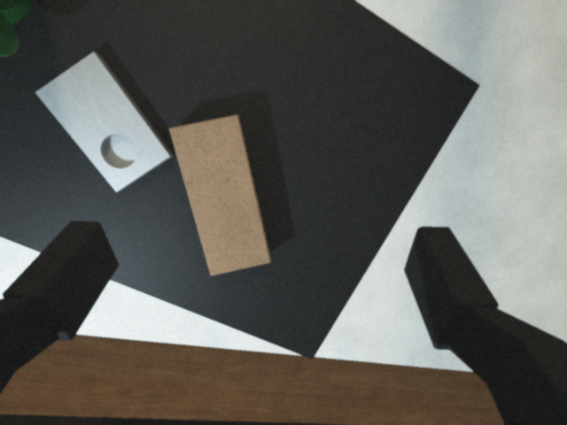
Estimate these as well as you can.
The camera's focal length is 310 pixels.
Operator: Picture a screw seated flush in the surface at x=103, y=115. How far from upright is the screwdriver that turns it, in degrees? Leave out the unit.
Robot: 0
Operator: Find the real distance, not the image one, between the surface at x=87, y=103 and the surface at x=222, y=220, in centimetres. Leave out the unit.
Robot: 12.0
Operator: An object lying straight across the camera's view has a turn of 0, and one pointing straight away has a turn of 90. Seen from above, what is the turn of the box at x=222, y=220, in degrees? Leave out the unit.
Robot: 79
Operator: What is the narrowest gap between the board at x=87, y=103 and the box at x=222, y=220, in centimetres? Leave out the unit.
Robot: 0.7
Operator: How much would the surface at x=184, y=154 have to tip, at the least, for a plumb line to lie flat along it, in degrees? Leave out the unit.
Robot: 90
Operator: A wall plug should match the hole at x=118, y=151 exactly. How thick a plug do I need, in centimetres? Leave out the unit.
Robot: 2.4
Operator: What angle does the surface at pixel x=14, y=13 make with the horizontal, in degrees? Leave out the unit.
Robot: 90
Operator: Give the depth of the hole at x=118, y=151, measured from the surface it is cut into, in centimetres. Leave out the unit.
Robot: 0.7
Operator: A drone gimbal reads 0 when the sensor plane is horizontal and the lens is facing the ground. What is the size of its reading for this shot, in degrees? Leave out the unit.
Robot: 15
